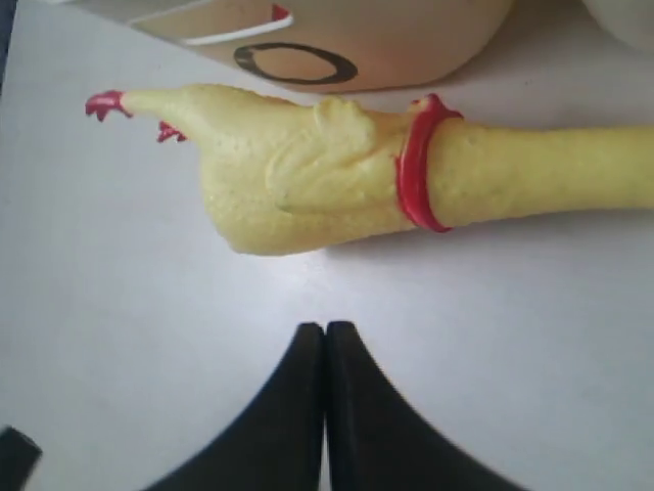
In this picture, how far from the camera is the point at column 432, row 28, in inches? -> 7.9in.
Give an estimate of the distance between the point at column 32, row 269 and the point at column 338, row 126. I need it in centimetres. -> 48.4cm.
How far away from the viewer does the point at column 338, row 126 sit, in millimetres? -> 183mm.
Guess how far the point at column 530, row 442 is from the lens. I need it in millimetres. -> 201mm.
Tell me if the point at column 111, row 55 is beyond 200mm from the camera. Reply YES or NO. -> YES.
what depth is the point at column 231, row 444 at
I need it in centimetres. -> 7.0cm.
